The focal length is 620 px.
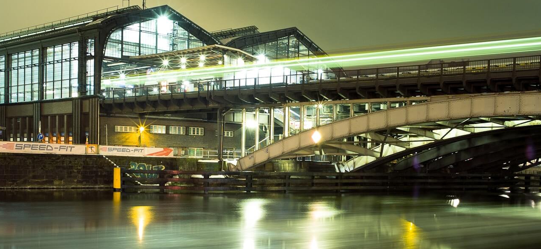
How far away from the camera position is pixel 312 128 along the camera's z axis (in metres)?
44.5

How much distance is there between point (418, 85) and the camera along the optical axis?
40.8 meters

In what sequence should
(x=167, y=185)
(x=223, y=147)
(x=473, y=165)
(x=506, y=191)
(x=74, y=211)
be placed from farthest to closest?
(x=223, y=147) → (x=473, y=165) → (x=506, y=191) → (x=167, y=185) → (x=74, y=211)

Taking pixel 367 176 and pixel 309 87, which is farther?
pixel 309 87

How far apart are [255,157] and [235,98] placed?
256 inches

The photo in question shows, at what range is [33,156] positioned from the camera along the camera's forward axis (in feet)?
122

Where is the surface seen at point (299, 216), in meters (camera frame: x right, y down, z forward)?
(0.93, 2.98, 20.09)

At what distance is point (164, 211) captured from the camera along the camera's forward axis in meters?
21.0

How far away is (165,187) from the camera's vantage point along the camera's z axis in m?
32.4

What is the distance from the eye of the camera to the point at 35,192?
109 ft

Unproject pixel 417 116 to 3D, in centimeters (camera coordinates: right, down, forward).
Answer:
(937, -52, 3966)

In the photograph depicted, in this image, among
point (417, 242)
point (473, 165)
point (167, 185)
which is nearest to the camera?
point (417, 242)

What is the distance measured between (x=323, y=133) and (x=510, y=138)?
13305 mm

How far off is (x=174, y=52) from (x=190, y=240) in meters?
51.7

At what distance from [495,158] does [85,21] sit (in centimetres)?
4712

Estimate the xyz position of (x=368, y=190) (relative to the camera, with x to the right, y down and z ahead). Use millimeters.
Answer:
(5958, 4012, 37823)

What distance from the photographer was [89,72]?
66.4 metres

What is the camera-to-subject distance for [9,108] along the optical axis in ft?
242

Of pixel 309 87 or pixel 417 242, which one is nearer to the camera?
pixel 417 242

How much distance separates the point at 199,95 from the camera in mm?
55977

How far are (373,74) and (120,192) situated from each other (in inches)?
816

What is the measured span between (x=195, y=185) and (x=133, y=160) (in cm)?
1073

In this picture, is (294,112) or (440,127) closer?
(440,127)
